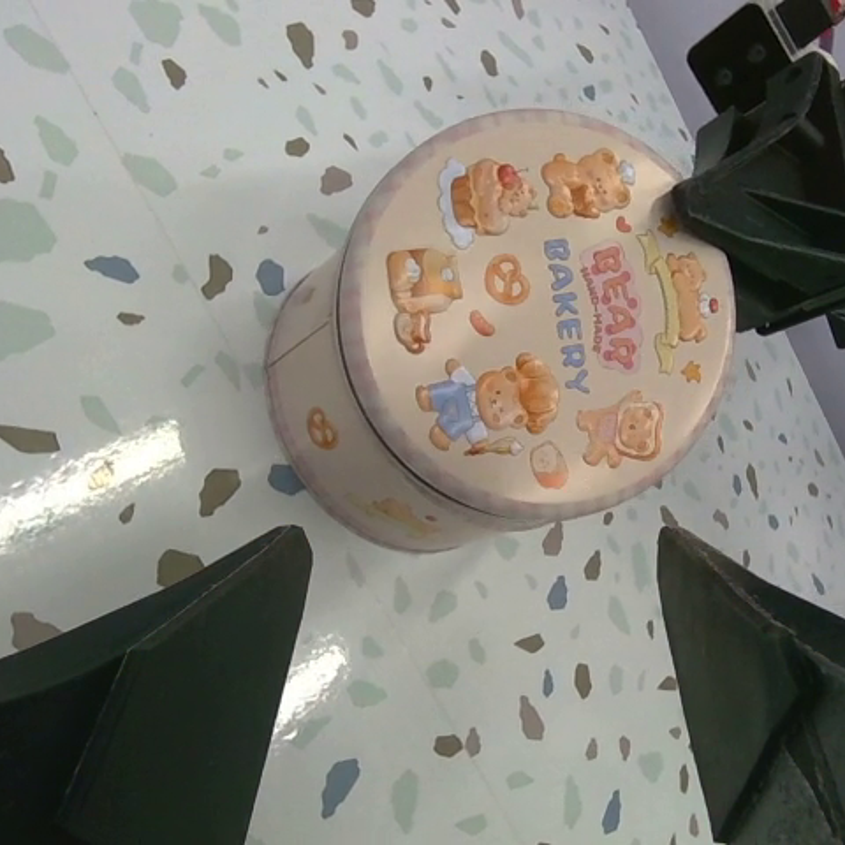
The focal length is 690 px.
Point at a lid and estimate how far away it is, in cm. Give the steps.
Pixel: (536, 330)
Endpoints: (433, 137), (634, 493)
Size in the image = √((634 - 433)² + (493 - 137)²) = 409 px
True size ≈ 12.6 cm
Depth = focal length · true size / size in the image = 690 · 12.6 / 409 = 21.3 cm
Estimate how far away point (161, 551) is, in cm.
21.4
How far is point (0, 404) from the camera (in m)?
0.195
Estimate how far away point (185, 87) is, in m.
0.266
